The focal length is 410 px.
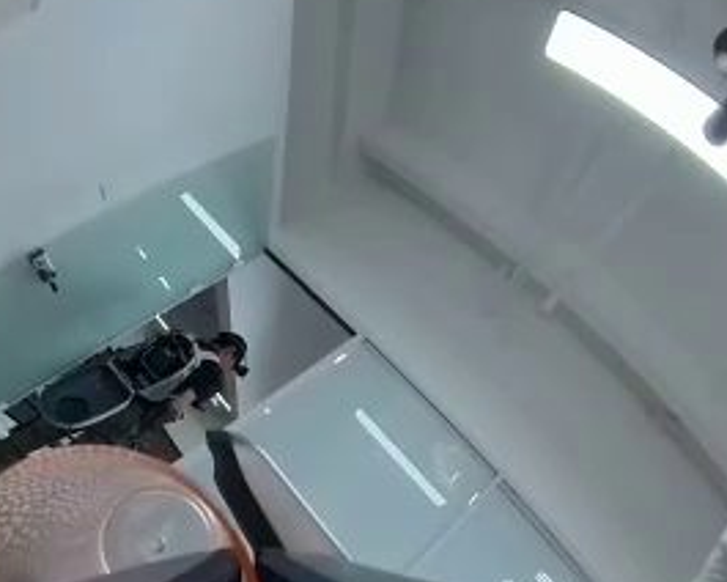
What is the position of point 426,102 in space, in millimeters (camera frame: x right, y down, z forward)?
(435, -1192, 2677)

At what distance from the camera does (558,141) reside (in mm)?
2286

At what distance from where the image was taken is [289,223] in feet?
9.138

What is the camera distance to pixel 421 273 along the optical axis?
281.3 cm

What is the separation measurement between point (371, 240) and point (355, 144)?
2.281 ft

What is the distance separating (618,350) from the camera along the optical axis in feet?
8.119

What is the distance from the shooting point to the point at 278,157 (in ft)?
7.471

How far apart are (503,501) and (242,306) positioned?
2.245 meters

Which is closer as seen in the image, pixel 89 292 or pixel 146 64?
pixel 146 64

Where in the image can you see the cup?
(69, 528)

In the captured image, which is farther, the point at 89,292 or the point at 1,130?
the point at 89,292

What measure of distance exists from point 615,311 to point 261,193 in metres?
2.193

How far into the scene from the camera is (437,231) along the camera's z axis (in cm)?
307.2

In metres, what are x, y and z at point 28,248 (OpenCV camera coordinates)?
(-1.347, -0.225, 1.348)

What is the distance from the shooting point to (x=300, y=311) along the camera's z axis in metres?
2.690

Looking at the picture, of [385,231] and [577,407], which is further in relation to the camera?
[385,231]

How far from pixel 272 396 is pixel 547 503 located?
1.616 m

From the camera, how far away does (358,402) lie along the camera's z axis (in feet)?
7.154
